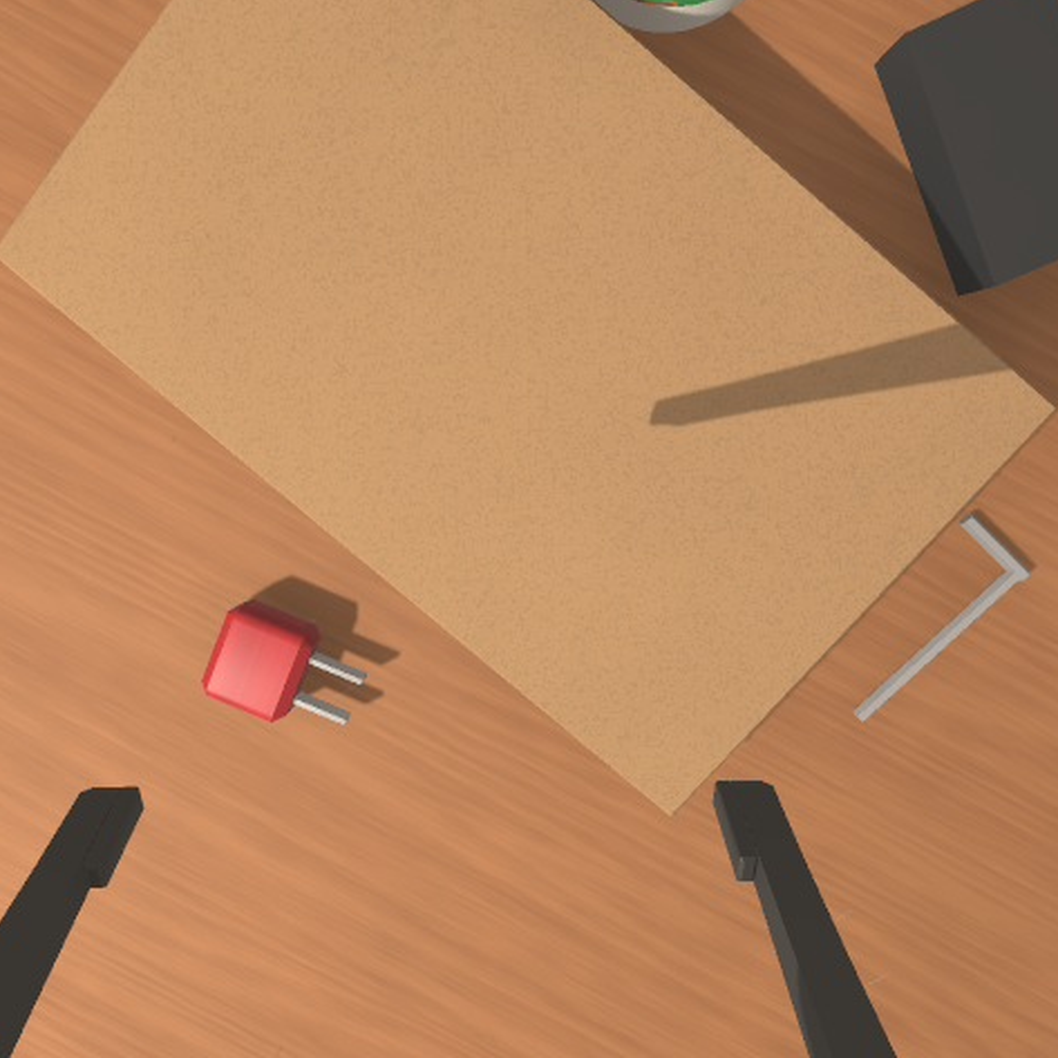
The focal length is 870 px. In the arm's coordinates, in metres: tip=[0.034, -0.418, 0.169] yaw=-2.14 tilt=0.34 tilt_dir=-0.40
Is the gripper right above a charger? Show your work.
Charger: pixel (269, 663)
Going straight down, the gripper lands at: (477, 627)
Error right in the picture ~ -0.058 m
Error up in the picture ~ -0.013 m
Picture right, in the arm's axes = (cos(yaw), sin(yaw)) = (cos(-2.14), sin(-2.14)) = (-0.539, -0.842)
Picture up, in the arm's axes = (-sin(yaw), cos(yaw)) = (0.842, -0.539)
Move = error right * picture right + error up * picture up = -0.058 * (-0.539, -0.842) + (-0.013) * (0.842, -0.539) = (0.020, 0.056) m
New position = tip + move = (0.034, -0.418) + (0.020, 0.056) = (0.054, -0.362) m
Length of the move = sqrt(0.020**2 + 0.056**2) = 0.059 m
Lined up (within 0.02 m)? 0.059 >= 0.02, so no
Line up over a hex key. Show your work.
Hex key: pixel (958, 622)
Going straight down, the gripper lands at: (477, 627)
Error right in the picture ~ 0.131 m
Error up in the picture ~ -0.004 m
Picture right, in the arm's axes = (cos(yaw), sin(yaw)) = (cos(-2.14), sin(-2.14)) = (-0.539, -0.842)
Picture up, in the arm's axes = (-sin(yaw), cos(yaw)) = (0.842, -0.539)
Move = error right * picture right + error up * picture up = 0.131 * (-0.539, -0.842) + (-0.004) * (0.842, -0.539) = (-0.074, -0.108) m
New position = tip + move = (0.034, -0.418) + (-0.074, -0.108) = (-0.040, -0.526) m
Length of the move = sqrt((-0.074)**2 + (-0.108)**2) = 0.131 m
Already lined up (within 0.02 m)? 0.131 >= 0.02, so no
